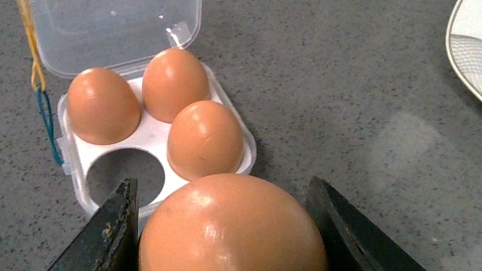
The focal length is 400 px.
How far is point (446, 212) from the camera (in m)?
0.240
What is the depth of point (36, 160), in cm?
26.3
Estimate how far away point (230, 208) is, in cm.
7.9
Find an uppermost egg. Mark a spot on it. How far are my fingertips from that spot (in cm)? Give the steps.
Where the fingertips would meet: pixel (214, 193), depth ≈ 10.0 cm
Uppermost egg: pixel (174, 81), depth ≈ 23.9 cm
Forward = object depth - fingertip depth = 23.9 - 10.0 = 13.9 cm
Right of the fingertips ≈ -1.3 cm
Down from the fingertips ≈ -3.6 cm
Distance = √(forward² + right² + down²) = √(13.9² + (-1.3)² + (-3.6)²) = 14.4 cm
